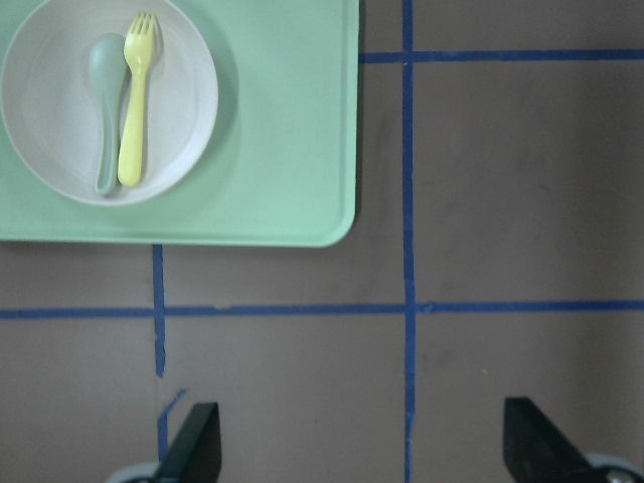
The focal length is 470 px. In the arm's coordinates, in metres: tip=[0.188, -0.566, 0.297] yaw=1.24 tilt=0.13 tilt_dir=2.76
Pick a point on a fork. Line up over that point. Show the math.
Fork: at (139, 40)
Going straight down, the gripper lands at: (338, 309)
Error right in the picture ≈ -0.176 m
Error up in the picture ≈ 0.254 m
Picture right, in the arm's axes = (cos(yaw), sin(yaw)) = (cos(1.24), sin(1.24)) = (0.325, 0.946)
Picture up, in the arm's axes = (-sin(yaw), cos(yaw)) = (-0.946, 0.325)
Move = error right * picture right + error up * picture up = -0.176 * (0.325, 0.946) + 0.254 * (-0.946, 0.325) = (-0.297, -0.084) m
Goal = tip + move = (0.188, -0.566) + (-0.297, -0.084) = (-0.109, -0.650) m
Length of the move = sqrt((-0.297)^2 + (-0.084)^2) = 0.309 m
Lined up before the move (within 0.02 m)? 0.309 >= 0.02, so no
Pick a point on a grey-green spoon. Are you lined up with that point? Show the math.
Grey-green spoon: at (108, 67)
Going straight down, the gripper lands at: (338, 309)
Error right in the picture ≈ -0.209 m
Error up in the picture ≈ 0.234 m
Picture right, in the arm's axes = (cos(yaw), sin(yaw)) = (cos(1.24), sin(1.24)) = (0.325, 0.946)
Picture up, in the arm's axes = (-sin(yaw), cos(yaw)) = (-0.946, 0.325)
Move = error right * picture right + error up * picture up = -0.209 * (0.325, 0.946) + 0.234 * (-0.946, 0.325) = (-0.289, -0.122) m
Goal = tip + move = (0.188, -0.566) + (-0.289, -0.122) = (-0.101, -0.688) m
Length of the move = sqrt((-0.289)^2 + (-0.122)^2) = 0.314 m
Lined up (within 0.02 m)? 0.314 >= 0.02, so no
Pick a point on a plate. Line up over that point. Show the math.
Plate: at (50, 108)
Going straight down, the gripper lands at: (338, 309)
Error right in the picture ≈ -0.270 m
Error up in the picture ≈ 0.201 m
Picture right, in the arm's axes = (cos(yaw), sin(yaw)) = (cos(1.24), sin(1.24)) = (0.325, 0.946)
Picture up, in the arm's axes = (-sin(yaw), cos(yaw)) = (-0.946, 0.325)
Move = error right * picture right + error up * picture up = -0.270 * (0.325, 0.946) + 0.201 * (-0.946, 0.325) = (-0.278, -0.190) m
Goal = tip + move = (0.188, -0.566) + (-0.278, -0.190) = (-0.090, -0.756) m
Length of the move = sqrt((-0.278)^2 + (-0.190)^2) = 0.337 m
Lined up before the move (within 0.02 m)? 0.337 >= 0.02, so no
